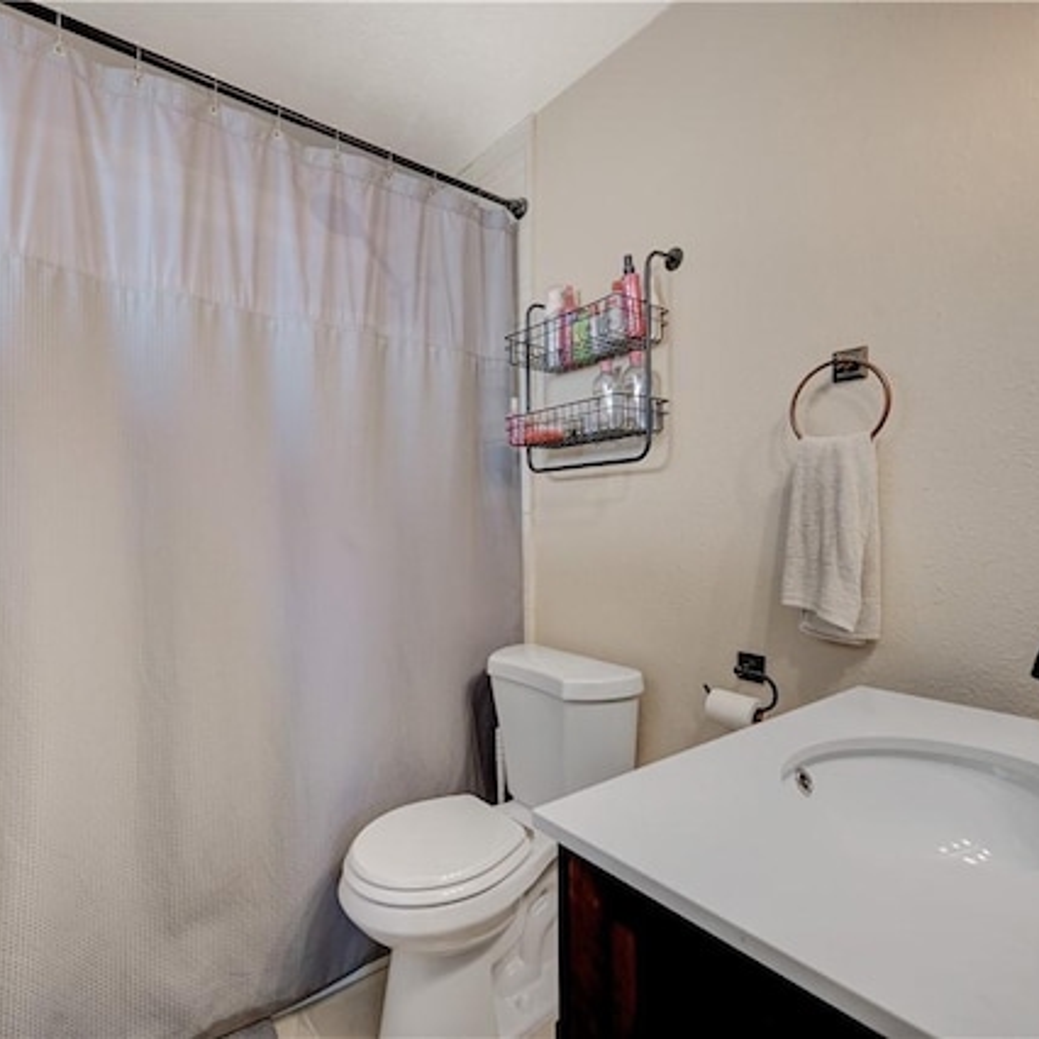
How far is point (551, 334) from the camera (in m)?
1.664
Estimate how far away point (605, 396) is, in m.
1.532
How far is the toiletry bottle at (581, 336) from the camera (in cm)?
156.7
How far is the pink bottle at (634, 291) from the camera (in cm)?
144.5
